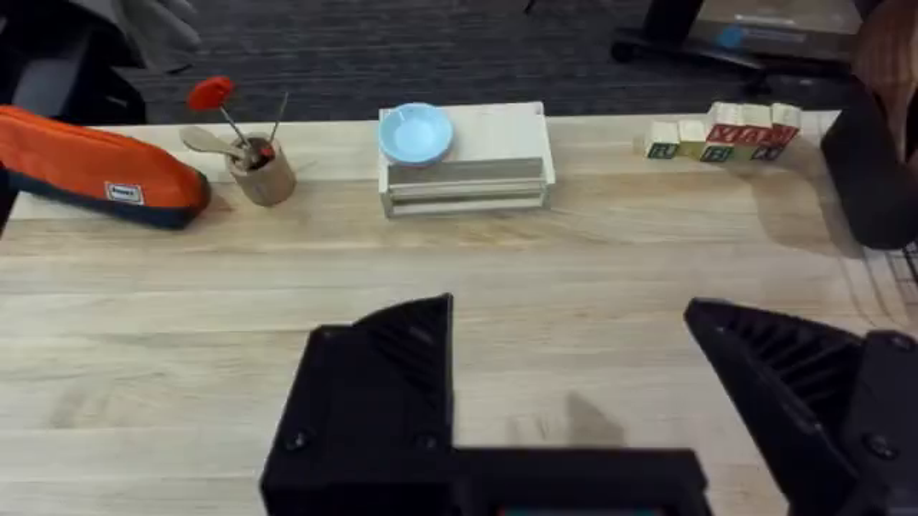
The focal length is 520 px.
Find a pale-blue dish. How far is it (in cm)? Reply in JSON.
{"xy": [418, 132], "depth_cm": 56.0}
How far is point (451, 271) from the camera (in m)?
0.56
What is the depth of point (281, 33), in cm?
198.4
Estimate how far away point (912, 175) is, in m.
0.47
